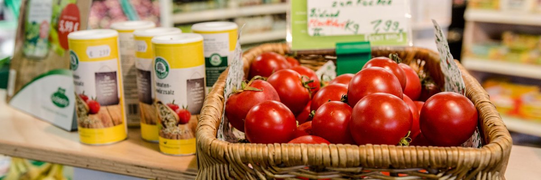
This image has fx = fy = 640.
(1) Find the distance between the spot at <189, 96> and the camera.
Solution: 32.6 in.
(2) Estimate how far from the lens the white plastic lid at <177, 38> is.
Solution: 32.7 in.
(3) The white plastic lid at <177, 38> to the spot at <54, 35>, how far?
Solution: 11.9 in.
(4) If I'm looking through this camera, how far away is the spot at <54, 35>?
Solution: 40.5 in.
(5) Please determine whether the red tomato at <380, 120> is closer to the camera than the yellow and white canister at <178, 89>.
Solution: Yes.
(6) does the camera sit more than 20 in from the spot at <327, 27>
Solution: Yes.
